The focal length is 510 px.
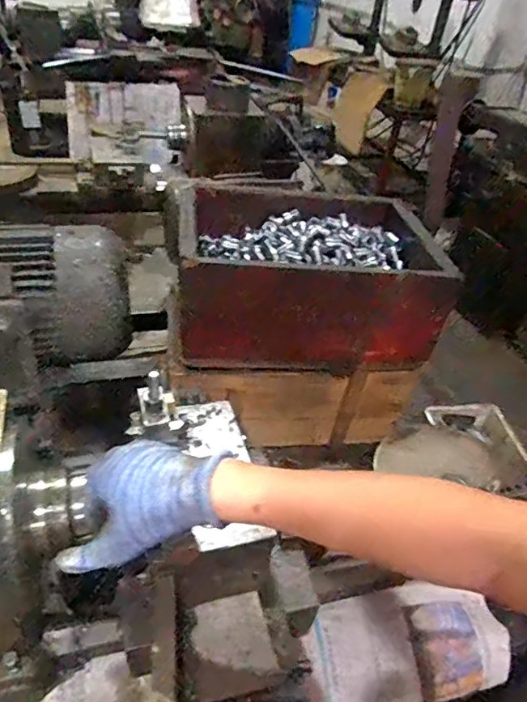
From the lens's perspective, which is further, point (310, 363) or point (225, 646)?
point (310, 363)

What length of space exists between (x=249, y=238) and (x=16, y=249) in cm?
32.3

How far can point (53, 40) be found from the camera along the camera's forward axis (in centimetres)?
238.5

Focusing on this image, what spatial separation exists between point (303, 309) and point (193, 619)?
0.393 metres

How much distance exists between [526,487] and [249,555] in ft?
1.116

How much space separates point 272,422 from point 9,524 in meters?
0.450

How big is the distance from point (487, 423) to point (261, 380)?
417 mm

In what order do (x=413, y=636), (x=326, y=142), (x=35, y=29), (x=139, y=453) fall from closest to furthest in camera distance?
(x=139, y=453) → (x=413, y=636) → (x=326, y=142) → (x=35, y=29)

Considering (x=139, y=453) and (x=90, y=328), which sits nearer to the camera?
(x=139, y=453)

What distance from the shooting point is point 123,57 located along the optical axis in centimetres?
252.4

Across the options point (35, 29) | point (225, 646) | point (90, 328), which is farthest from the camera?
point (35, 29)

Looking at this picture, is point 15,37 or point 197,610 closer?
point 197,610

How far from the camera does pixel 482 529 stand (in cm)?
33.8

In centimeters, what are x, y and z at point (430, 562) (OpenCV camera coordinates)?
(11.2, 14.3, 34.9)

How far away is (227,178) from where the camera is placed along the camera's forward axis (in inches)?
42.46

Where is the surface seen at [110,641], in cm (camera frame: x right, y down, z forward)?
(-13.8, 26.1, 45.1)

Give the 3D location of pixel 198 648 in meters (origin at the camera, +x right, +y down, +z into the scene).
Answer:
(-0.054, 0.246, 0.420)

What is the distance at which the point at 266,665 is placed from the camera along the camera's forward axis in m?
0.412

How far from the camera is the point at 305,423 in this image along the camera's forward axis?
775mm

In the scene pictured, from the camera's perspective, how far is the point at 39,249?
0.656m

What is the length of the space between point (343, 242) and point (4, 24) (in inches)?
93.90

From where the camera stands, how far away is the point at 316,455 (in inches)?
31.78

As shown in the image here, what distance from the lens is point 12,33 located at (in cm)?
231.7
